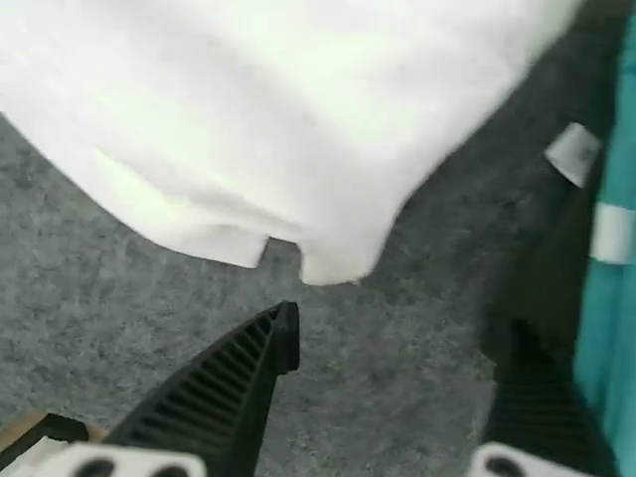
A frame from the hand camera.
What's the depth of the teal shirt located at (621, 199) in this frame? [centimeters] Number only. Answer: 11.7
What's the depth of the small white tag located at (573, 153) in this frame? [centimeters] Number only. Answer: 14.4
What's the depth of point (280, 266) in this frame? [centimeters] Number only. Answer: 15.7
